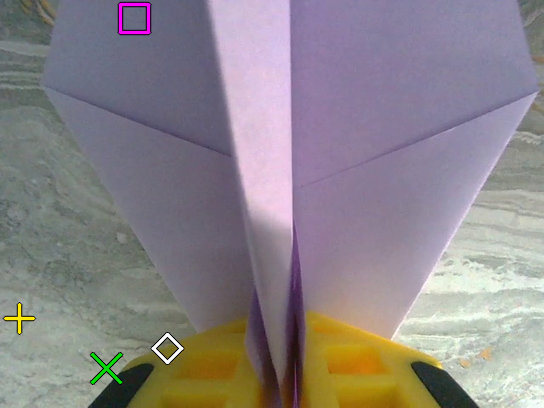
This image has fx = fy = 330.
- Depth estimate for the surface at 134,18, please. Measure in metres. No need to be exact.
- 0.06 m.
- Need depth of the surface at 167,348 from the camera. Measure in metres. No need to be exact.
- 0.07 m.
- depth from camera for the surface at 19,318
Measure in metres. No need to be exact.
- 0.08 m.
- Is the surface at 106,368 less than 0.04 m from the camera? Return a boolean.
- False
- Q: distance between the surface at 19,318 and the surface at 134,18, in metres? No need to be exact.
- 0.08 m.
